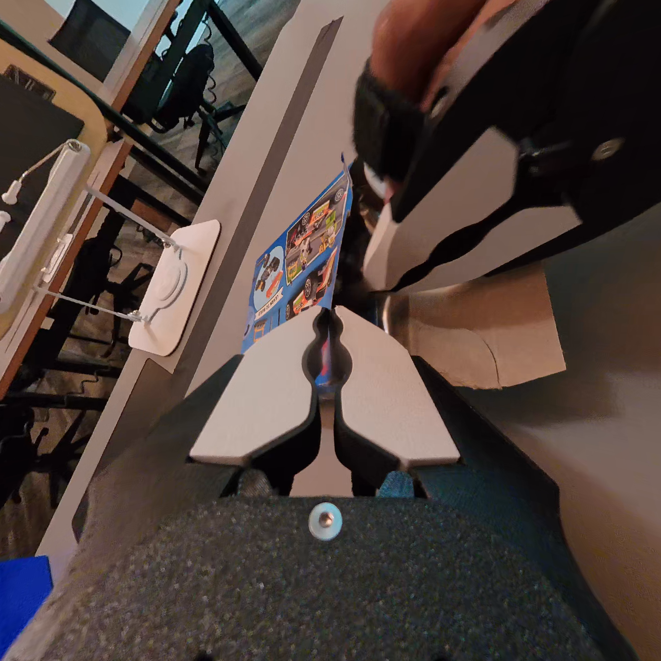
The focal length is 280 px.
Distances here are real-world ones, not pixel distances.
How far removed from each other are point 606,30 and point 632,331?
15.3cm

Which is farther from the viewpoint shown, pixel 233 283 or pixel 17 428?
pixel 17 428

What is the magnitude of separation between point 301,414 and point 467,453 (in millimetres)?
41

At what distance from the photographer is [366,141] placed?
102 mm

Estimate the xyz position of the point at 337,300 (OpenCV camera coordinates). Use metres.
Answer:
(0.004, -0.018, 0.163)

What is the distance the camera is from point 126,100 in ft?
4.070

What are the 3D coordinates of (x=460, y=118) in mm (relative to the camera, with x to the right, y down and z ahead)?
(36, -58, 76)

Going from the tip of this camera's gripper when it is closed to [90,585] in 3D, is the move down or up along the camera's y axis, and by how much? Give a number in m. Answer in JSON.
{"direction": "down", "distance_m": 0.050}

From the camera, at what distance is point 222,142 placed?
2.080 meters

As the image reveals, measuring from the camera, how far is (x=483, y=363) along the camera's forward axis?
141 mm

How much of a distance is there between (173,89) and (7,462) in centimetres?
238.4

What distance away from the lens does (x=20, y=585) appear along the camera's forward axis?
356 millimetres

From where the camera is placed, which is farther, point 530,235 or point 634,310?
point 634,310

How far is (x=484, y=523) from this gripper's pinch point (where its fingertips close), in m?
0.106

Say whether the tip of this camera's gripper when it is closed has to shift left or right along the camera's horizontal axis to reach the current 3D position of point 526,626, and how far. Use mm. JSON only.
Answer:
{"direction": "right", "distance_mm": 29}

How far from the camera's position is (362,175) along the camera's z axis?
170mm

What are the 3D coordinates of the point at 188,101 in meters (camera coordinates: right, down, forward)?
(-0.982, -1.585, 1.922)

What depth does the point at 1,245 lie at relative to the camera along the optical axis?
0.980 ft

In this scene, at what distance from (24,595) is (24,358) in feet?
4.148

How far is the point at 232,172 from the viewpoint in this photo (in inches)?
18.57

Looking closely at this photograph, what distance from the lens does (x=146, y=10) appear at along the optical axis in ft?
5.238

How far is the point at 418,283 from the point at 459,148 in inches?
2.50

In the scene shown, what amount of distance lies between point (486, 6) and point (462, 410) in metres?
0.111

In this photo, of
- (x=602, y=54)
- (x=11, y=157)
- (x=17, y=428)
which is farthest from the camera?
(x=17, y=428)

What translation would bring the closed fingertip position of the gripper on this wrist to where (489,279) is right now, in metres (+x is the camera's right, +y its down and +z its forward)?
(0.087, -0.018, 0.007)

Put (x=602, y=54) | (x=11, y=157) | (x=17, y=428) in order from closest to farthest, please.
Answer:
1. (x=602, y=54)
2. (x=11, y=157)
3. (x=17, y=428)

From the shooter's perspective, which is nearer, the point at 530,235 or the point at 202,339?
the point at 530,235
